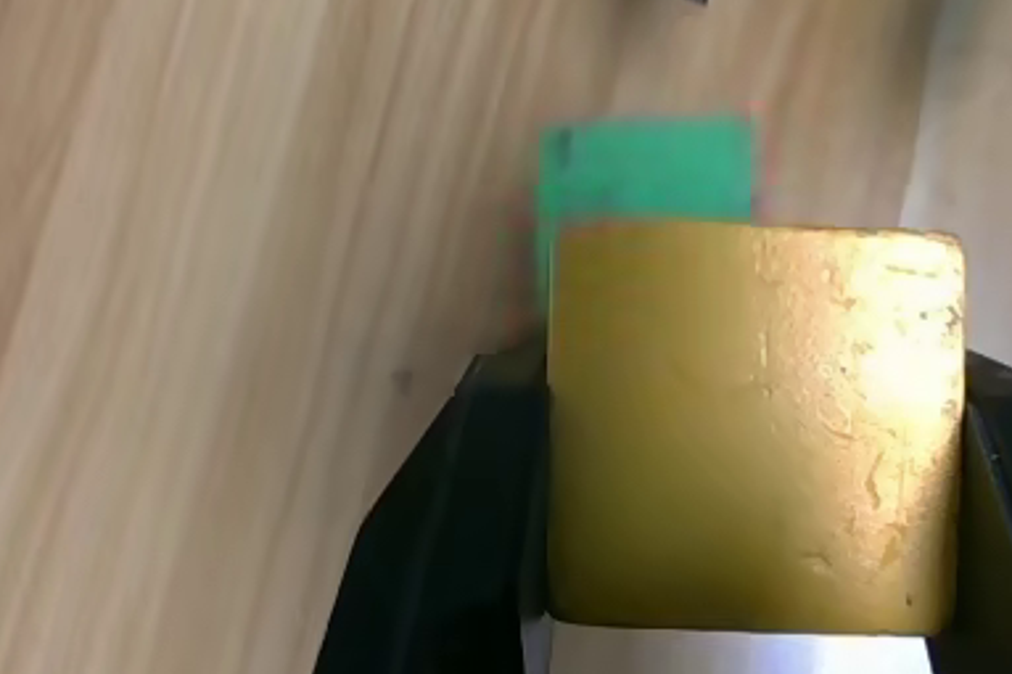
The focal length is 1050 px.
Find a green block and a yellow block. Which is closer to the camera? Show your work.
Green block: pixel (627, 167), depth ≈ 19.2 cm
Yellow block: pixel (757, 384), depth ≈ 9.9 cm
Comparison: 9.9 < 19.2
Closer to the camera: yellow block
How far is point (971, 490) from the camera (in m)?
0.098
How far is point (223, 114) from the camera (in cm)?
27.2
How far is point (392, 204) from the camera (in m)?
0.269
